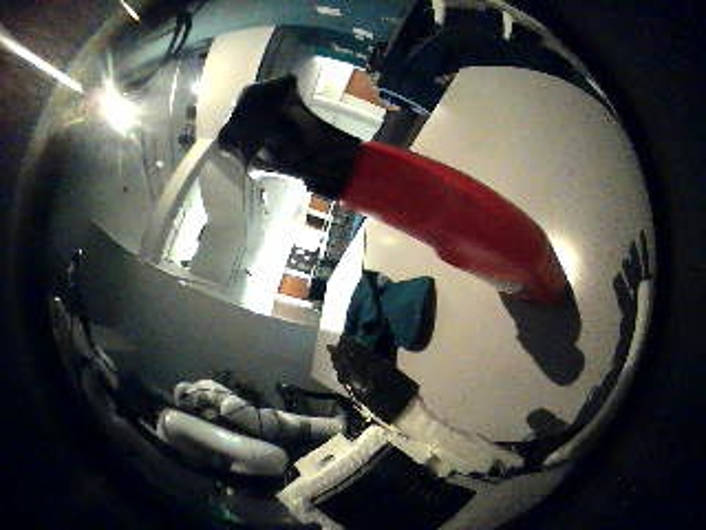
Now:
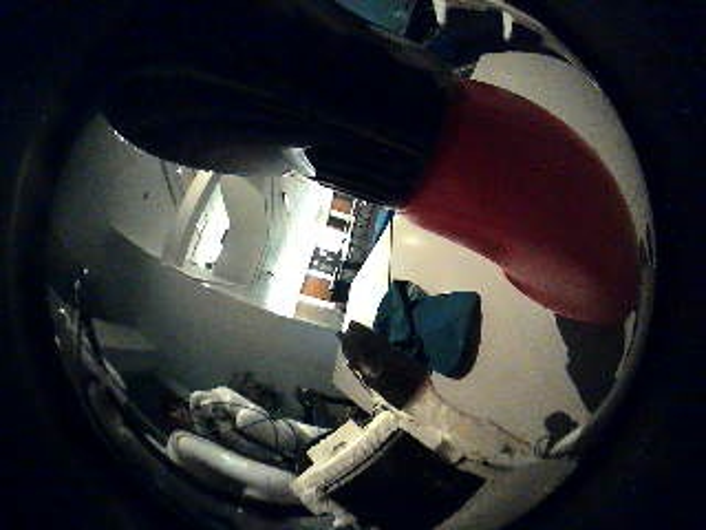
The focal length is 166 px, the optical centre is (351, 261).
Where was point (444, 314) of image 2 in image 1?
[405, 297]
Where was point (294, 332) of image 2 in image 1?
[272, 331]
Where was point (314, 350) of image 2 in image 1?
[293, 348]
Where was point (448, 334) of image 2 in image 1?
[408, 312]
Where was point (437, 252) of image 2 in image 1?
[403, 246]
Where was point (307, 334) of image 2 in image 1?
[285, 333]
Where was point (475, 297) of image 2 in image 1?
[430, 280]
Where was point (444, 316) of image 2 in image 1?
[405, 299]
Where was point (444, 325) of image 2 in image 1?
[404, 305]
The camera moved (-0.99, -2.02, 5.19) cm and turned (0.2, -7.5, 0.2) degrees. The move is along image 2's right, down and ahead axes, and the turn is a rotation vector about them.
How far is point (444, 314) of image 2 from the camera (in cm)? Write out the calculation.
Match in image 1: (405, 297)
Lens distortion: too large to triangulate
Depth by eye ~ 25.7 cm
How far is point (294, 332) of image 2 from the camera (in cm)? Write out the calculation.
Match in image 1: (272, 331)
Lens distortion: too large to triangulate
Depth by eye ~ 205.9 cm
